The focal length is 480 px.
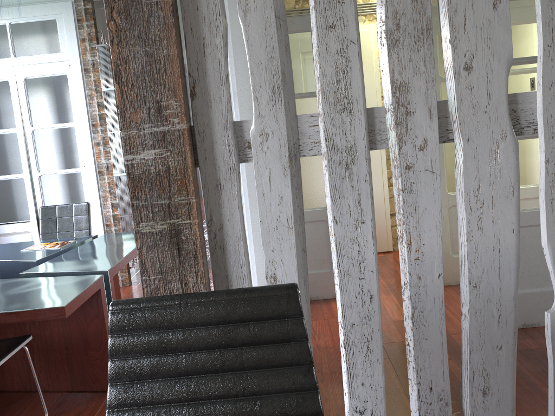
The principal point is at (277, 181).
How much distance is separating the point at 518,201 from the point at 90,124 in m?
4.01

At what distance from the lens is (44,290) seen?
2.48 metres

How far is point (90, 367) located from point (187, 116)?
2.01 metres

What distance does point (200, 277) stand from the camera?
1.33 m

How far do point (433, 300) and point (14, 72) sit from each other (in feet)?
14.5

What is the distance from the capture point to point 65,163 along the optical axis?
16.0 ft

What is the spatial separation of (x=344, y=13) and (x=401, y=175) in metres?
0.47

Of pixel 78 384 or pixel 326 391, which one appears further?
pixel 78 384

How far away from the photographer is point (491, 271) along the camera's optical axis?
1.37m

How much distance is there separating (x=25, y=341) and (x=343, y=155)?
194 centimetres

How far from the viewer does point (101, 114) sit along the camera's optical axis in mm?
4469

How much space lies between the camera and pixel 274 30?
1.30m

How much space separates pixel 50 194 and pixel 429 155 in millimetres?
4528

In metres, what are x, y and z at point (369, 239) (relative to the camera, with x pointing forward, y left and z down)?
(1.36, -0.26, 0.17)

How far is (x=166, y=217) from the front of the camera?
1309mm

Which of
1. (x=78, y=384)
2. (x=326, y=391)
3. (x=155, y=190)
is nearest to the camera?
(x=155, y=190)

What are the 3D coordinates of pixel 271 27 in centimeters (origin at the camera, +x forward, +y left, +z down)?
(130, 2, -41)

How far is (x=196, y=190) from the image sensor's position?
1323mm

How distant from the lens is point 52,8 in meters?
4.37

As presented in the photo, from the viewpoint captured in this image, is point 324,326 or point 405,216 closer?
point 405,216

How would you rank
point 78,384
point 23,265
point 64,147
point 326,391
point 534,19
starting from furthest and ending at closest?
1. point 64,147
2. point 534,19
3. point 23,265
4. point 78,384
5. point 326,391

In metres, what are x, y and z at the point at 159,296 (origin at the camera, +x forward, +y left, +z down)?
(1.05, 0.26, 0.25)

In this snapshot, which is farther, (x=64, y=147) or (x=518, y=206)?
(x=64, y=147)
